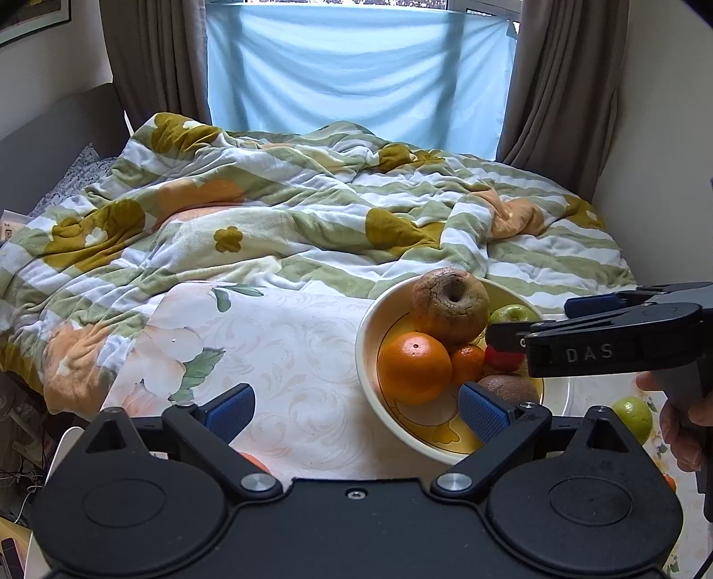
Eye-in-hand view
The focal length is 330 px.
Query: If you cut the picture in two and binned the half without the green apple near (513, 312), which half, left or right, did you bin?
a) right b) left
Result: b
Query: Does dragging the green apple near (513, 312) rightward take it away from the middle of the image?
a) yes b) no
Result: a
